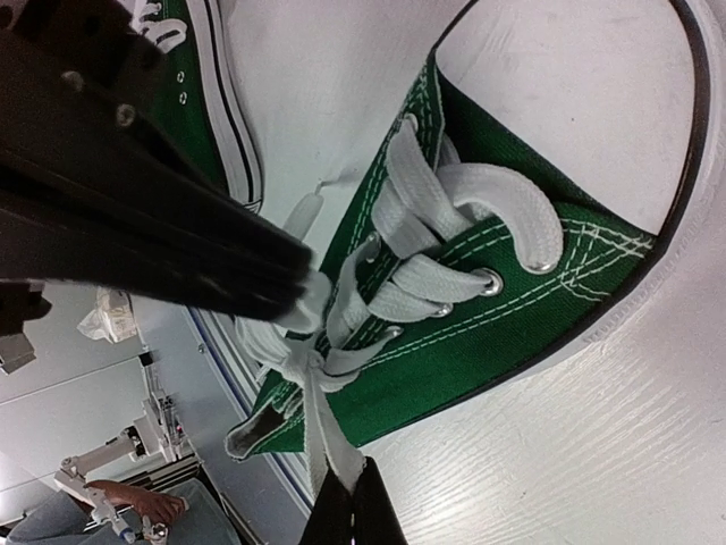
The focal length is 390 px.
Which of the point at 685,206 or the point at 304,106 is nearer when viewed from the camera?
the point at 685,206

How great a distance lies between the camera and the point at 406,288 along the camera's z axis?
101mm

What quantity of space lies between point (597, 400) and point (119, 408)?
6.571ft

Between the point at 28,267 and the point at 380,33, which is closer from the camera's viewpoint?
the point at 28,267

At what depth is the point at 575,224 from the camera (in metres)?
0.074

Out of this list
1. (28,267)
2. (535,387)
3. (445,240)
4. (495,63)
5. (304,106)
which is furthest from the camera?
(304,106)

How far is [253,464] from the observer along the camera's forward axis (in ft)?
1.290

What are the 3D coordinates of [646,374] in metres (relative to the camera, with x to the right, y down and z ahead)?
(0.094, 0.033, 0.100)

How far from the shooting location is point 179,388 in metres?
0.602

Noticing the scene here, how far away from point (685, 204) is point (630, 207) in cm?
1.4

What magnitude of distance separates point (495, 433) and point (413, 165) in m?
0.124

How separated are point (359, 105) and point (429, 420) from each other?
0.154 meters

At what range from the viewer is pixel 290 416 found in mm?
166

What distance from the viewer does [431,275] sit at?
0.096 m

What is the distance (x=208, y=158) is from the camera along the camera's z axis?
8.90 inches

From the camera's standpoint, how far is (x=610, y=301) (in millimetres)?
82

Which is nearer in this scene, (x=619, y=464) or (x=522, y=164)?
(x=522, y=164)

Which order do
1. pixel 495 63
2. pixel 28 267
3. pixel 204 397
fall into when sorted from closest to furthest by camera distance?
pixel 28 267 → pixel 495 63 → pixel 204 397

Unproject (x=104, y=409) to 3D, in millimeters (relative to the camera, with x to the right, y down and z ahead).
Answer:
(-1197, 656, 1529)

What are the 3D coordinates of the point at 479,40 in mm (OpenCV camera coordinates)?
(28, -53, 75)

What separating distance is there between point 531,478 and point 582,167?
13.7 centimetres

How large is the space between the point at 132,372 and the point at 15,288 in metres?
1.846

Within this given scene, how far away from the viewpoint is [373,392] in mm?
151
